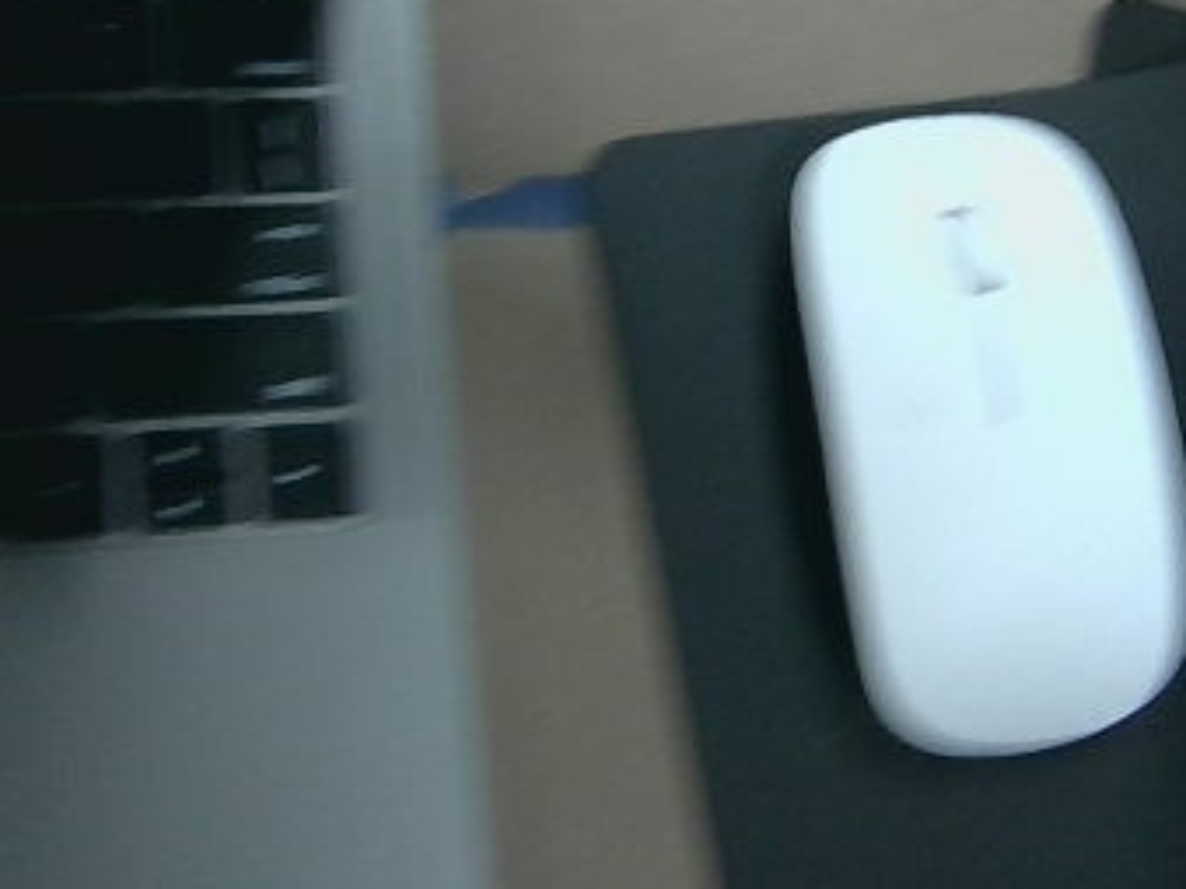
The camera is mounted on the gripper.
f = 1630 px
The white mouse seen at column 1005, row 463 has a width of 6 centimetres.
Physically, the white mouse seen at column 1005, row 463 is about 11 centimetres in length.
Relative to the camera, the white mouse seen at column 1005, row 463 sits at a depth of 28 centimetres.
